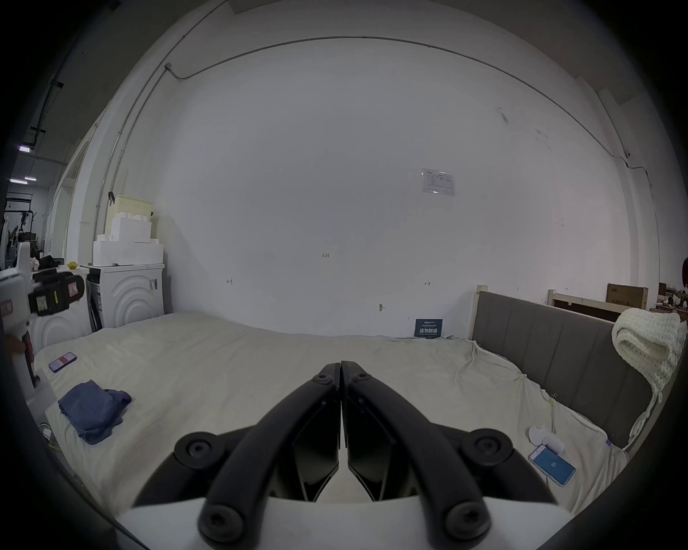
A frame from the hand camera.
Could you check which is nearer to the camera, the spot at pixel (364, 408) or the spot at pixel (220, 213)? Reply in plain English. The closer one is the spot at pixel (364, 408).
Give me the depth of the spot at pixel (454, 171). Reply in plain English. About 43.4 inches.
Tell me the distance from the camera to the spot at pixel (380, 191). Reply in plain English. It's about 44.9 inches away.
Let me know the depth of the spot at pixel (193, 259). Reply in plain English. It's 48.6 inches away.
